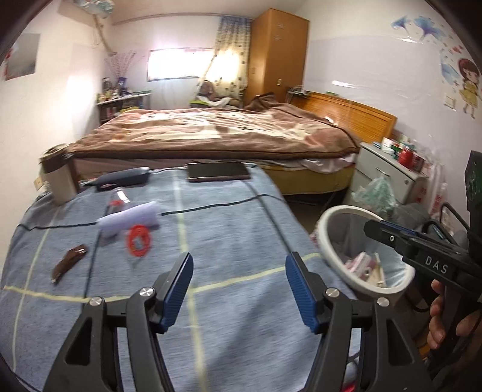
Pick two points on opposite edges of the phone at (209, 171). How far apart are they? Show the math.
Physical size ≈ 15.5 cm
Edge pixels: (186, 173), (247, 169)
Apparent size = √((247 − 186)² + (173 − 169)²) = 61 px
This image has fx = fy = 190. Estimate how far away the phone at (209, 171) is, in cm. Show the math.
Distance from the camera = focal length × physical size ÷ apparent size = 190 × 15.5 ÷ 61 = 48.3 cm
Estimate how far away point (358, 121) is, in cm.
114.7
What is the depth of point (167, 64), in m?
1.948
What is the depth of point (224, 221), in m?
0.313
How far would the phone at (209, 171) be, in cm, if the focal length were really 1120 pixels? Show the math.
Distance from the camera = focal length × physical size ÷ apparent size = 1120 × 15.5 ÷ 61 = 284.6 cm
